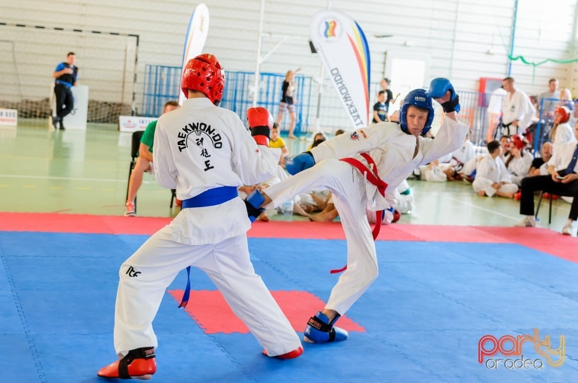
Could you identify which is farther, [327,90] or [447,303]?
[327,90]

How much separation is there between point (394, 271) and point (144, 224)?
109 inches

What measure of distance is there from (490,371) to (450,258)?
3085mm

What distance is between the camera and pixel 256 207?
11.9 feet

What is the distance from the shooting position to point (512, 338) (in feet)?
15.2

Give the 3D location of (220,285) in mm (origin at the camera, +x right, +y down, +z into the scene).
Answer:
(-374, 512, 3674)

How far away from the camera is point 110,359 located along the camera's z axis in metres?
3.72

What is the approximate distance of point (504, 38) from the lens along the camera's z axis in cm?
2108

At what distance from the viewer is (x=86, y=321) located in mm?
4266

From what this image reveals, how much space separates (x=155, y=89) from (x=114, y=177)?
8615 millimetres

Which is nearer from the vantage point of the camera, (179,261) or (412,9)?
(179,261)

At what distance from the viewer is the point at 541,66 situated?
21.4m

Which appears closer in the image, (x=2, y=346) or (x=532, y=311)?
(x=2, y=346)

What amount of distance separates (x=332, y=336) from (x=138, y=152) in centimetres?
471

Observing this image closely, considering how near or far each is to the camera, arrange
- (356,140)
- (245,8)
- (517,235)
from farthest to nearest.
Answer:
(245,8) → (517,235) → (356,140)

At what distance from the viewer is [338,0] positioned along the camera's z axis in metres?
19.5

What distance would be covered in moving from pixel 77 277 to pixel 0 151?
22.7ft

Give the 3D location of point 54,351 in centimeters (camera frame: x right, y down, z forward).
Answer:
(-130, 89, 374)

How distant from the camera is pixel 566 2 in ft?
70.0

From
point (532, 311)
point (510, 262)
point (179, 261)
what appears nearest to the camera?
point (179, 261)

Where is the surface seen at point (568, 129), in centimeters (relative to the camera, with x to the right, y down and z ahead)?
(444, -99, 1067)

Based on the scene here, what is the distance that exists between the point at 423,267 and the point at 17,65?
14.4m

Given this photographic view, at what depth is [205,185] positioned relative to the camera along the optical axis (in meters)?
3.41
